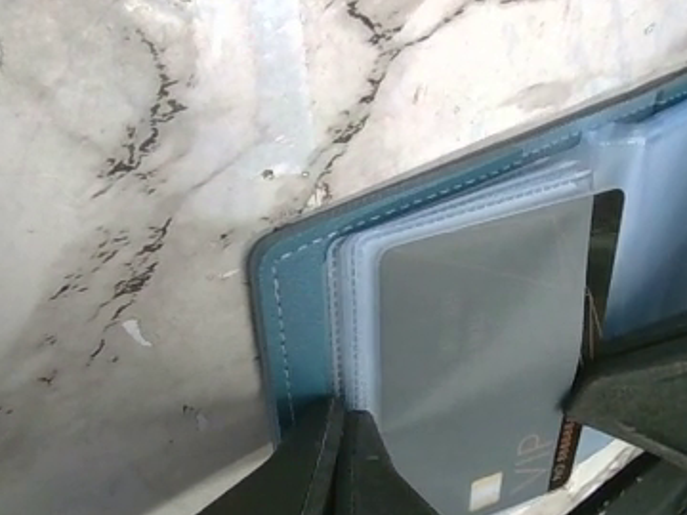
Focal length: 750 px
Query: Tell me how far it is between the surface at (535, 142) and the surface at (386, 470). (in centimeters)
Result: 7.5 cm.
Query: i need the depth for the surface at (640, 275)
(in centimeters)
Result: 17.8 cm.
Query: What's the range from the camera to the surface at (542, 84) (centimeters)?
Result: 14.6 cm.
